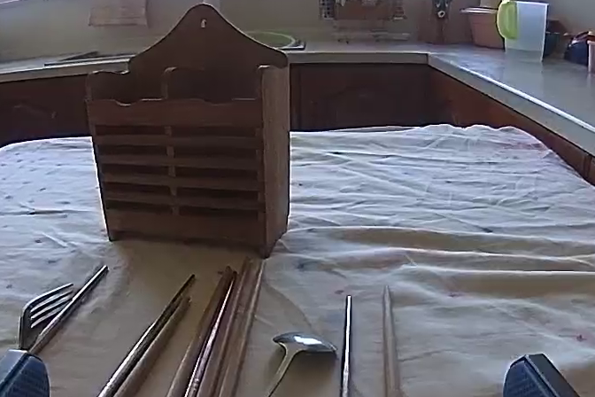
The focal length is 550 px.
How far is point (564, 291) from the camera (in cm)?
32.5
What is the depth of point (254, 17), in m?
1.93
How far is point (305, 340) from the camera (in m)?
0.29
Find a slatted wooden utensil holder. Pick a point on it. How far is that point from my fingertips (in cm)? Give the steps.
Where the fingertips would meet: at (278, 347), depth ≈ 12.9 cm
Slatted wooden utensil holder: at (190, 130), depth ≈ 39.0 cm
Forward = object depth − fingertip depth = 39.0 − 12.9 = 26.1 cm
Right of the fingertips ≈ -6.1 cm
Down from the fingertips ≈ -8.4 cm
Total distance = √(forward² + right² + down²) = √(26.1² + (-6.1)² + (-8.4)²) = 28.1 cm
